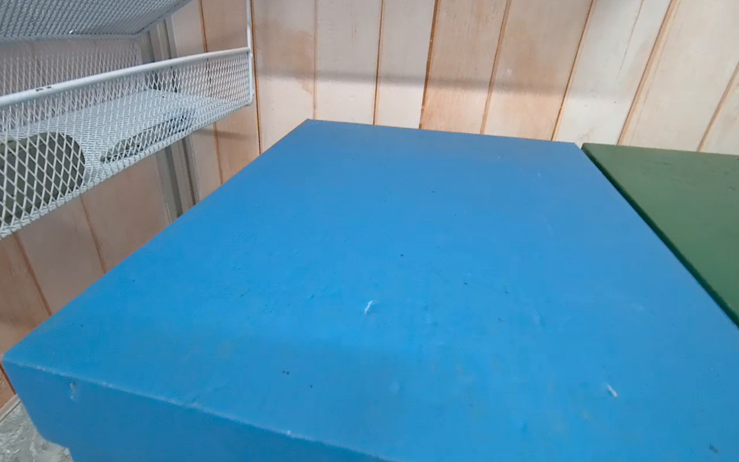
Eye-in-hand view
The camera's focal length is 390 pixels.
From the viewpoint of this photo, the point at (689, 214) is 0.250m away.
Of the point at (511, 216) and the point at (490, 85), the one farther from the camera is the point at (490, 85).
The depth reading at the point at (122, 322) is 0.130m.
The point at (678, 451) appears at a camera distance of 0.105m.
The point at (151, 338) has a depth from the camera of 0.125m.
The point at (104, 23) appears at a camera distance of 0.323m.
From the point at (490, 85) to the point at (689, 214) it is 0.234m.
